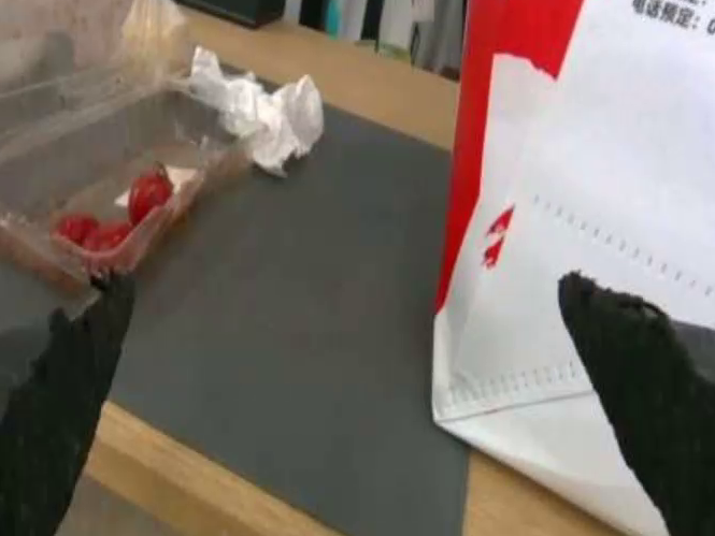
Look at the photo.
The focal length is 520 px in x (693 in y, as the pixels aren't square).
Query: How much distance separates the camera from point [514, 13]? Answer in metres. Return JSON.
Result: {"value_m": 0.238}
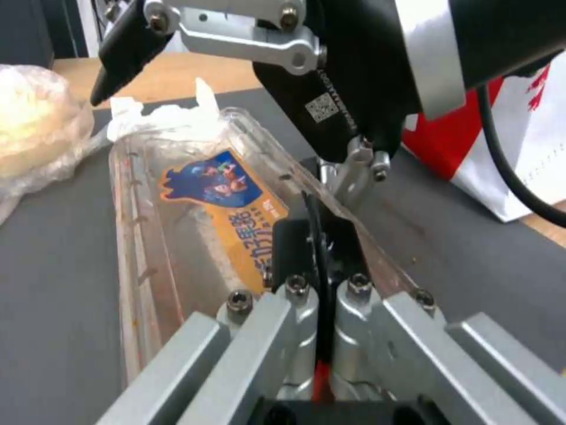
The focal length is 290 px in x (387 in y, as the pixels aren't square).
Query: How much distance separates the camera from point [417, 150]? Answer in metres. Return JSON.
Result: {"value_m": 0.269}
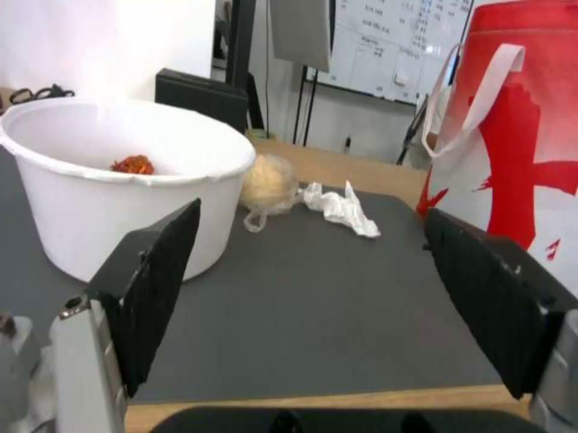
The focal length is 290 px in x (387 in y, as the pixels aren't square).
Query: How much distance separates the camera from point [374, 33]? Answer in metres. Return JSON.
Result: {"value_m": 2.866}
